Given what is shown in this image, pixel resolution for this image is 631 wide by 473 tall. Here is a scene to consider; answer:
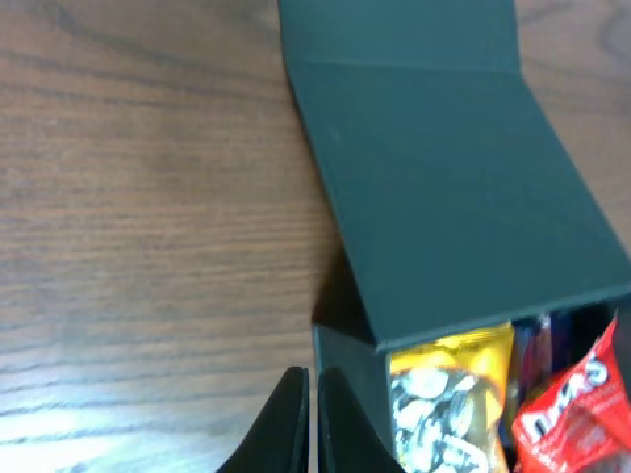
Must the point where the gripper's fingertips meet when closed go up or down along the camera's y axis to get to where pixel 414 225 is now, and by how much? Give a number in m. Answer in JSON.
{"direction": "up", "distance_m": 0.040}

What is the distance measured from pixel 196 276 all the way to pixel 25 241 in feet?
0.284

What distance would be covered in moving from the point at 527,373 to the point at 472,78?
0.213 m

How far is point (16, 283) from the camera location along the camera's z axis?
0.686 ft

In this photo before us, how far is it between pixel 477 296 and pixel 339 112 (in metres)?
0.134

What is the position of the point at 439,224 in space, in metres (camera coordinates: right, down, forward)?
(0.071, -0.007, 0.246)

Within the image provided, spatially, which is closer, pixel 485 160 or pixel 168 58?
pixel 168 58

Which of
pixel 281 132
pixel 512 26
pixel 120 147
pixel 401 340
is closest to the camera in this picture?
pixel 401 340

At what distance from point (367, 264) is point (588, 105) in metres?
0.299

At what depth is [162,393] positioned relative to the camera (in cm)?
23.6

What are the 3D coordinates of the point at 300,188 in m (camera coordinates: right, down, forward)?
(-0.010, -0.030, 0.269)

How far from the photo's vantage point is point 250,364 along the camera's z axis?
0.256m

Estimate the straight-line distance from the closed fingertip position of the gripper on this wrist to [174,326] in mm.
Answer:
164

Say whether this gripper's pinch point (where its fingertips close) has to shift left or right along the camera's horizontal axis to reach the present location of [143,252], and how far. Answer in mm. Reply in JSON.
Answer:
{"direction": "left", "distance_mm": 92}

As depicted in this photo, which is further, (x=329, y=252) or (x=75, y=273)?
(x=329, y=252)

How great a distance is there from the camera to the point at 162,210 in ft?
0.777

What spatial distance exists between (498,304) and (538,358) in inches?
3.03

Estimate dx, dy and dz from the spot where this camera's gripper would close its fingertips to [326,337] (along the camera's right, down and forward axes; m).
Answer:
(0.009, 0.027, 0.164)

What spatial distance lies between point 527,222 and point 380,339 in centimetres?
13.8

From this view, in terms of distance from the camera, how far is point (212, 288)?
9.75 inches

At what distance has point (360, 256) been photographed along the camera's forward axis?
21.7cm

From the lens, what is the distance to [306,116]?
25.0cm

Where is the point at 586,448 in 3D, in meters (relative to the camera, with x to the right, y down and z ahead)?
(0.160, 0.125, 0.250)

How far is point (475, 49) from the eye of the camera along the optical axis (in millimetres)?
326

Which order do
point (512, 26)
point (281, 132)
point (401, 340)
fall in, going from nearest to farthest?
point (401, 340) < point (281, 132) < point (512, 26)

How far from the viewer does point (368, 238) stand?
22.5 centimetres

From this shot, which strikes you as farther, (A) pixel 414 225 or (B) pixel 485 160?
(B) pixel 485 160
